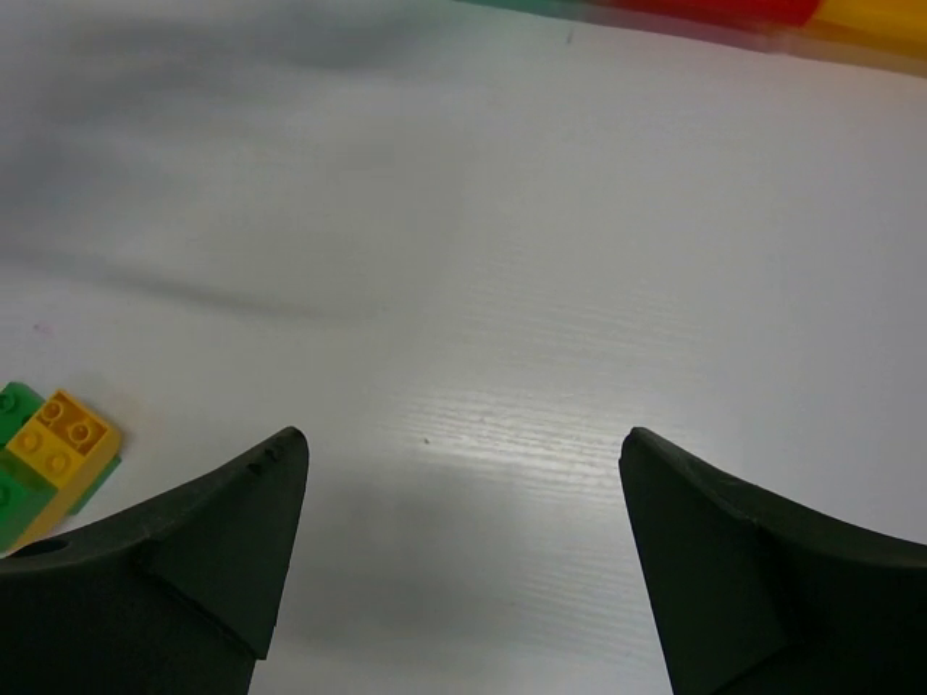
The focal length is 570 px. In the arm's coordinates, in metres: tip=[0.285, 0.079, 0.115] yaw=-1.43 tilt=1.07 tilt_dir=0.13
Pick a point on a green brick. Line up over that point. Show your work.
Green brick: pixel (21, 401)
Spot straight below the gripper: (457, 461)
Error right in the image ≈ -0.203 m
Error up in the image ≈ 0.027 m
Image right, in the arm's axes = (cos(yaw), sin(yaw)) = (cos(-1.43), sin(-1.43)) = (0.140, -0.990)
Image up, in the arm's axes = (-sin(yaw), cos(yaw)) = (0.990, 0.140)
Move = error right · image right + error up · image up = -0.203 · (0.140, -0.990) + 0.027 · (0.990, 0.140) = (-0.002, 0.205) m
Goal = tip + move = (0.285, 0.079) + (-0.002, 0.205) = (0.283, 0.284) m
Distance to move = √((-0.002)² + 0.205²) = 0.205 m
Lined up before the move (within 0.02 m)? 0.205 ≥ 0.02, so no
